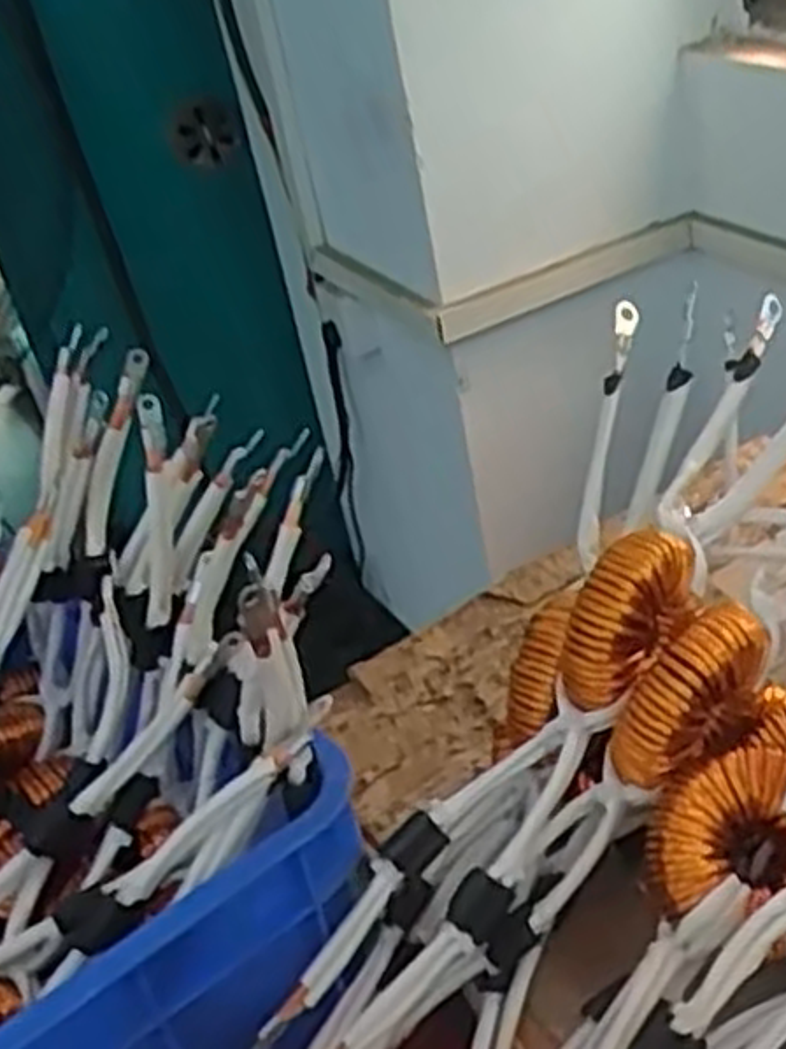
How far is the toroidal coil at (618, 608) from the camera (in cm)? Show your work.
Endpoints: (681, 538), (564, 695)
True size ~ 11.0 cm
Size in pixels = sqrt((681 - 564)**2 + (695 - 538)**2) = 196 px
Focal length ~ 1210 px
Distance from the camera = focal length * true size / size in pixels = 1210 * 11.0 / 196 = 67.9 cm
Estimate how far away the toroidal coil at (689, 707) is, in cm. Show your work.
Endpoints: (761, 623), (614, 771)
True size ~ 11.4 cm
Size in pixels = sqrt((761 - 614)**2 + (771 - 623)**2) = 209 px
Distance from the camera = focal length * true size / size in pixels = 1210 * 11.4 / 209 = 66.0 cm
